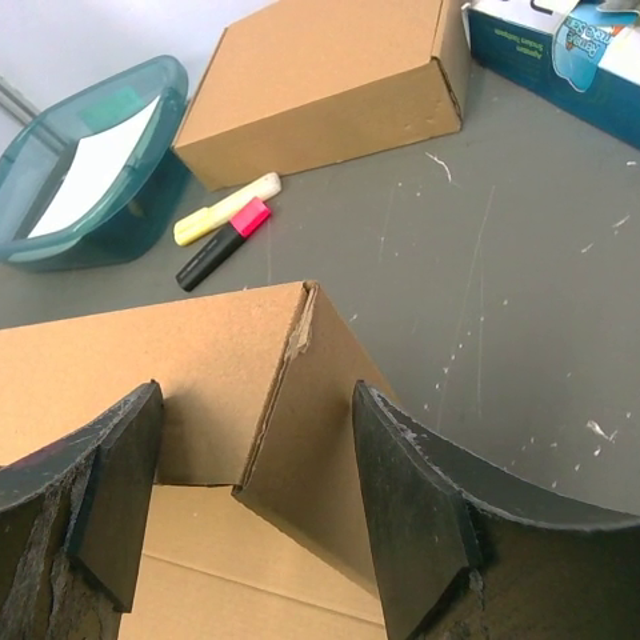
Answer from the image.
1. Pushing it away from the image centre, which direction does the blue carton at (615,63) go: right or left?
Right
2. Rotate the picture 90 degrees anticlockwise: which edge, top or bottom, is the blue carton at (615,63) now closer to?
Top
